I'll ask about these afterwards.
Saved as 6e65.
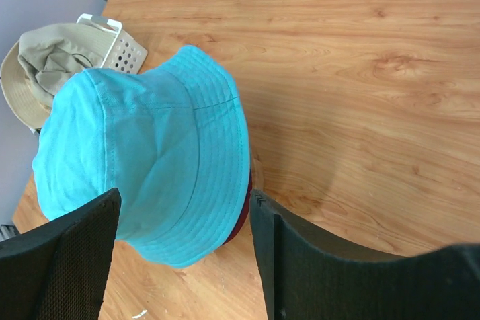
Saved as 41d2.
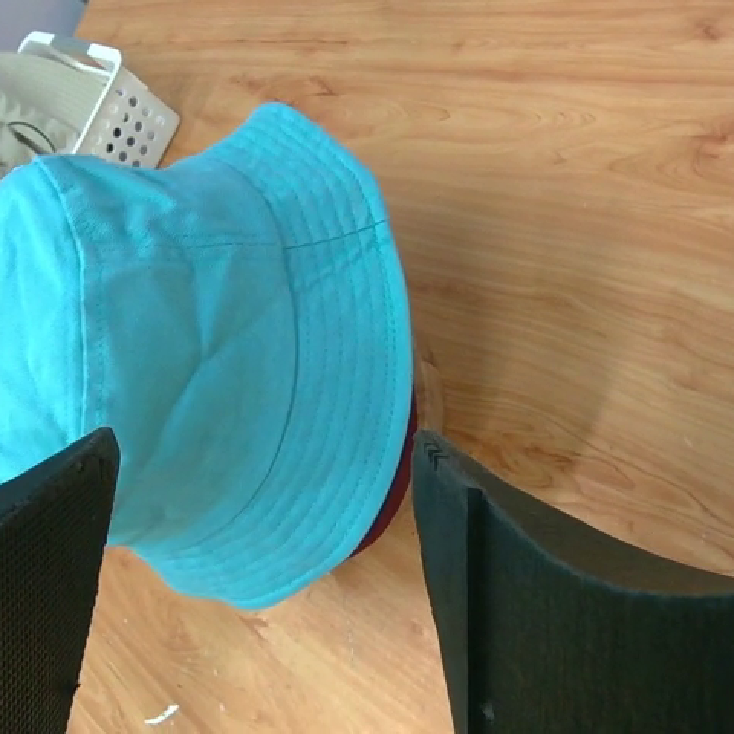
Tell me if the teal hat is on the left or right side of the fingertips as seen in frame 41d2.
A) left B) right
A) left
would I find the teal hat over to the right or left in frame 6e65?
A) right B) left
B) left
